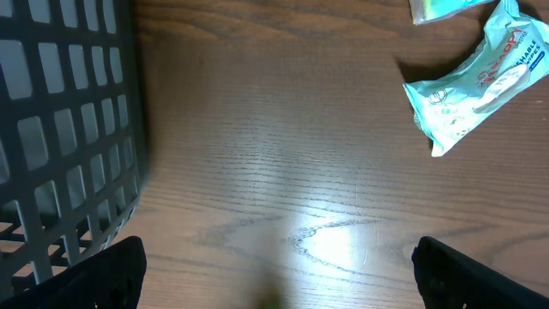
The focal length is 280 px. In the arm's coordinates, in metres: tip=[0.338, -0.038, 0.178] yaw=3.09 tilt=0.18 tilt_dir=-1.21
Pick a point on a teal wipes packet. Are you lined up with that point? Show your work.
Teal wipes packet: pixel (455, 101)
Where the gripper would land: (289, 134)
Gap right in the image ≈ 0.128 m
Gap up in the image ≈ 0.039 m
Image right, in the arm's axes = (cos(yaw), sin(yaw)) = (cos(3.09), sin(3.09)) = (-0.999, 0.052)
Image up, in the arm's axes = (-sin(yaw), cos(yaw)) = (-0.052, -0.999)
Move = gap right · image right + gap up · image up = 0.128 · (-0.999, 0.052) + 0.039 · (-0.052, -0.999) = (-0.130, -0.032) m
Target = tip + move = (0.338, -0.038) + (-0.130, -0.032) = (0.208, -0.070) m
Distance to move = √((-0.130)² + (-0.032)²) = 0.134 m
Lined up (within 0.02 m)? 0.134 ≥ 0.02, so no
